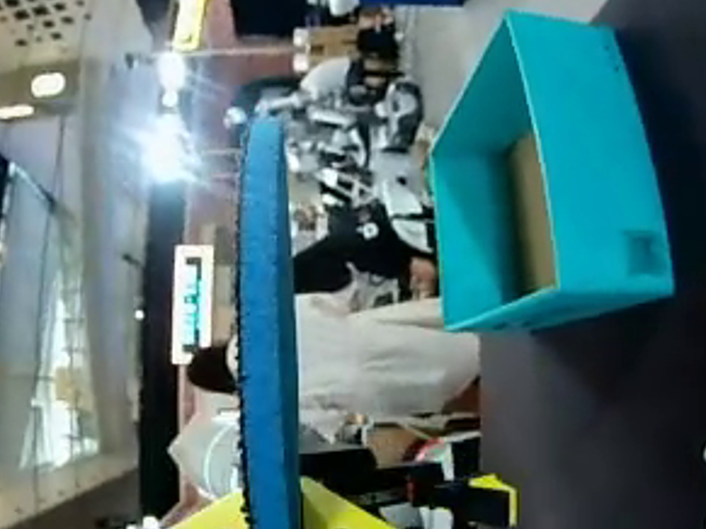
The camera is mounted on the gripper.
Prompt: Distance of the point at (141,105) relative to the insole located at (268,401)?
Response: 694.8 centimeters

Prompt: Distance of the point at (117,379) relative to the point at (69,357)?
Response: 84.2 centimeters

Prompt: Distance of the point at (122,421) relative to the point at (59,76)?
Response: 497.7 centimeters

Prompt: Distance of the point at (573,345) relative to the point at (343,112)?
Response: 407.8 centimeters

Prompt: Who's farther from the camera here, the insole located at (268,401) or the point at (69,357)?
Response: the point at (69,357)

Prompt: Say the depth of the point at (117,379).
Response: 665.4 centimeters

